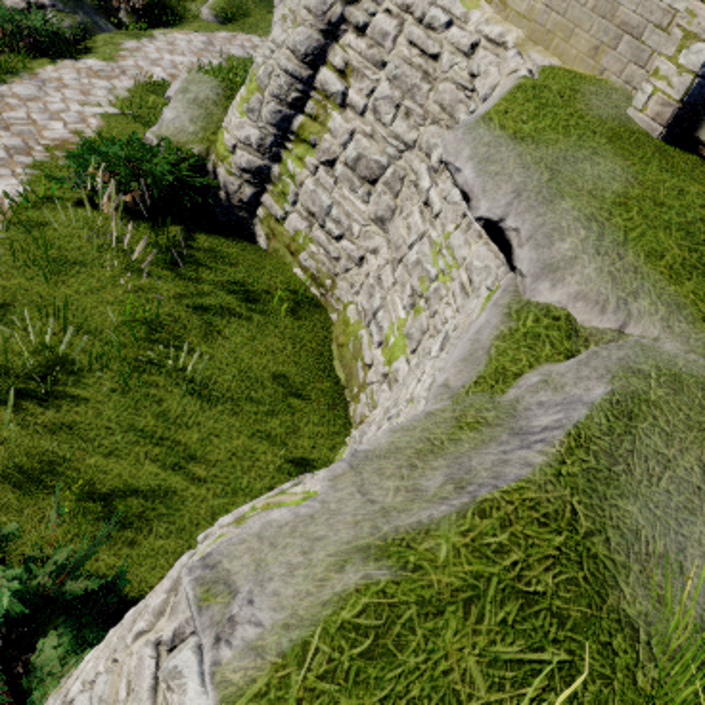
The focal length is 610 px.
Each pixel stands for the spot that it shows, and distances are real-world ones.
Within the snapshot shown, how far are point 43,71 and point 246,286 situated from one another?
805cm

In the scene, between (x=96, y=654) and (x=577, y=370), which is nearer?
(x=577, y=370)

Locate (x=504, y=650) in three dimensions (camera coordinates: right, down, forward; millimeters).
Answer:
(447, 852, 1788)

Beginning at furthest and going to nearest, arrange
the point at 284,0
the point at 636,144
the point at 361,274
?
1. the point at 284,0
2. the point at 361,274
3. the point at 636,144

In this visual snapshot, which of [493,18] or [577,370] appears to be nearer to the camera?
[577,370]

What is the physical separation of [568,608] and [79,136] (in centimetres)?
1131

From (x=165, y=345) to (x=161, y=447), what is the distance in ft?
4.80

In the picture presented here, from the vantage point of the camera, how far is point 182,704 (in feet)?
7.90

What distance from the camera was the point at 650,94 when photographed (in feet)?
16.5

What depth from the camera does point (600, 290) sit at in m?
3.64

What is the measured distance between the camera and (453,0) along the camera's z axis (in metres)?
6.82

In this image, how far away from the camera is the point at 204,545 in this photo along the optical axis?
2850 millimetres

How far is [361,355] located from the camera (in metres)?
7.88

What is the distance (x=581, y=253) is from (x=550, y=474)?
2.01 m

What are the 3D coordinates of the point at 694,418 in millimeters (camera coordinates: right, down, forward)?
(1600, 308, 2709)

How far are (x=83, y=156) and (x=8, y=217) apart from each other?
1260 mm

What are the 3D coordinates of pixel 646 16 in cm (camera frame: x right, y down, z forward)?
(278, -318, 528)

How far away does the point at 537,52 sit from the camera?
20.4 feet

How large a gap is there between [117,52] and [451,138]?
504 inches

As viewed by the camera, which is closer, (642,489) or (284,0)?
(642,489)

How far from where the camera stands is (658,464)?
8.16 ft

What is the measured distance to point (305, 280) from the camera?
8809 millimetres

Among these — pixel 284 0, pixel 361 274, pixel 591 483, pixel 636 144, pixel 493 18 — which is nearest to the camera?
pixel 591 483
